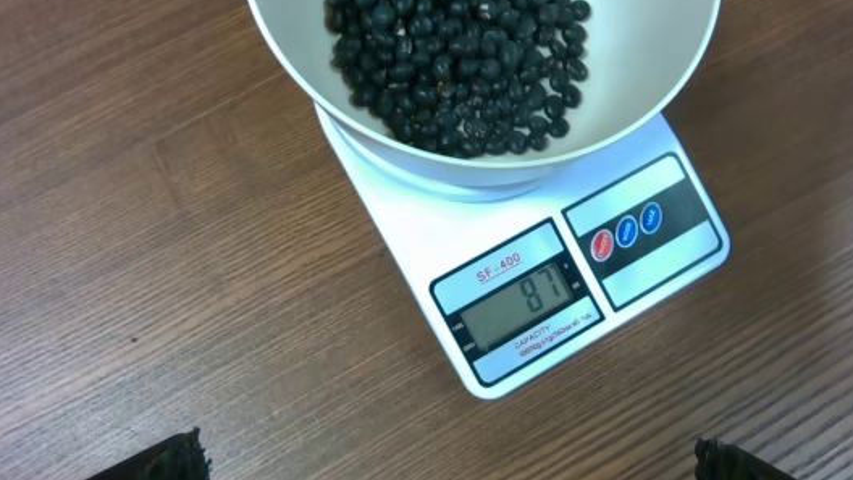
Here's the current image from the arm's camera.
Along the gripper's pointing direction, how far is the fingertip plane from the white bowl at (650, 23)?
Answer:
I'd say 17.4 cm.
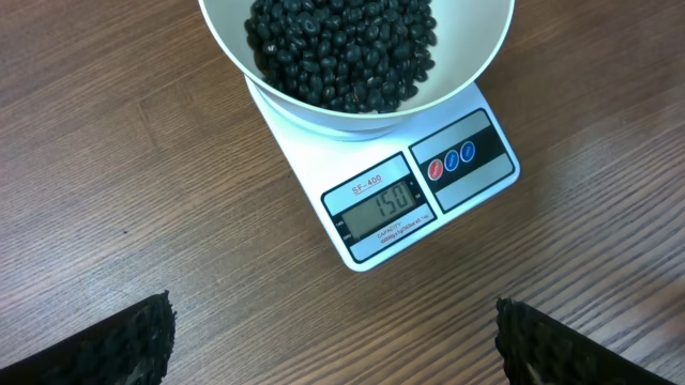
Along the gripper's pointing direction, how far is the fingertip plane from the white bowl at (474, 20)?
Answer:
I'd say 16.5 cm.
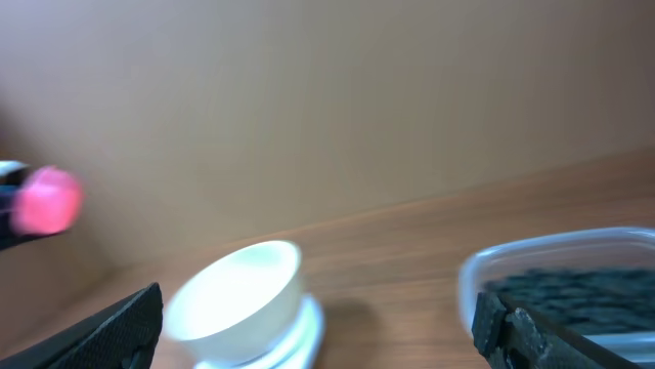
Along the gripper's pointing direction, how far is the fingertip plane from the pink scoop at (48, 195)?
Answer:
I'd say 23.8 cm.
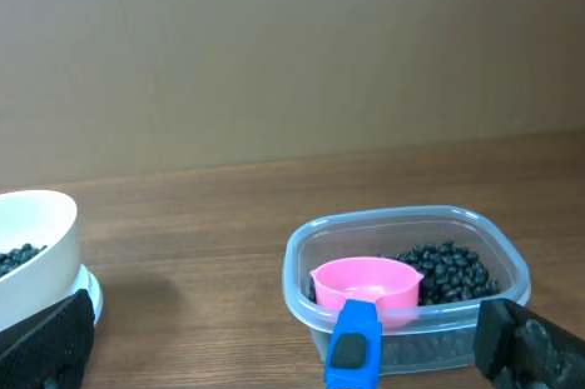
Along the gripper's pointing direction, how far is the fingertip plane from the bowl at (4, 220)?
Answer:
I'd say 25.5 cm.
